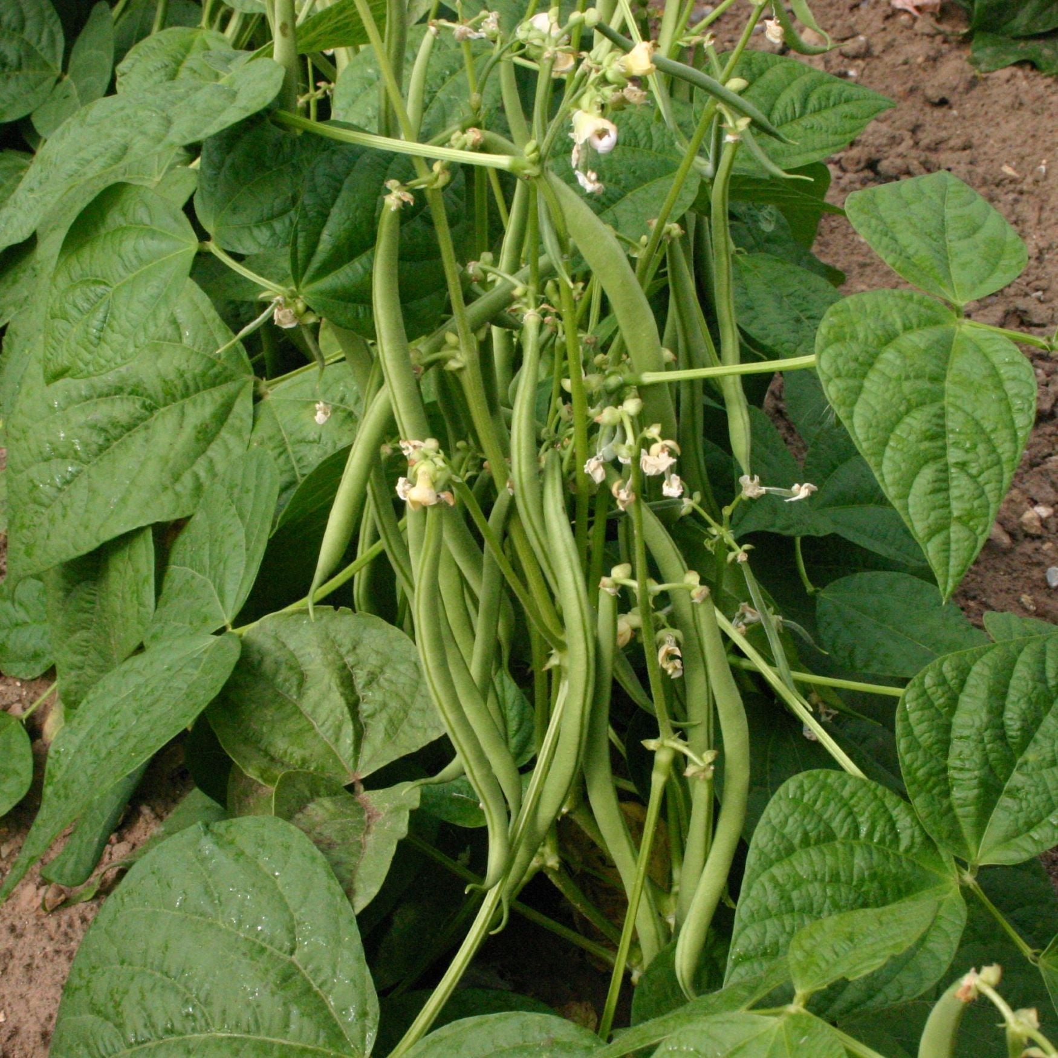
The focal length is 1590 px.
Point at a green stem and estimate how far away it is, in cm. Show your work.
Location: (639, 884)
Endpoints: (603, 1039), (667, 747)
Apparent size = sqrt((667 - 603)**2 + (1039 - 747)**2) = 299 px
Actual size ~ 10.2 cm
Distance = focal length * actual size / apparent size = 1590 * 10.2 / 299 = 54.2 cm
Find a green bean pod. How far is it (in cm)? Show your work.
Location: (453, 704)
Endpoints: (427, 510), (497, 881)
Apparent size = sqrt((497 - 427)**2 + (881 - 510)**2) = 378 px
Actual size ~ 12.6 cm
Distance = focal length * actual size / apparent size = 1590 * 12.6 / 378 = 53.0 cm
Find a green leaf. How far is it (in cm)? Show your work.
Location: (930, 415)
Endpoints: (877, 292), (983, 544)
Apparent size = sqrt((983 - 877)**2 + (544 - 292)**2) = 273 px
Actual size ~ 8.6 cm
Distance = focal length * actual size / apparent size = 1590 * 8.6 / 273 = 50.1 cm
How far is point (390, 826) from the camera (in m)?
0.585
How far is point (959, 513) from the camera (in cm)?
48.9
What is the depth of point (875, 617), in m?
0.675
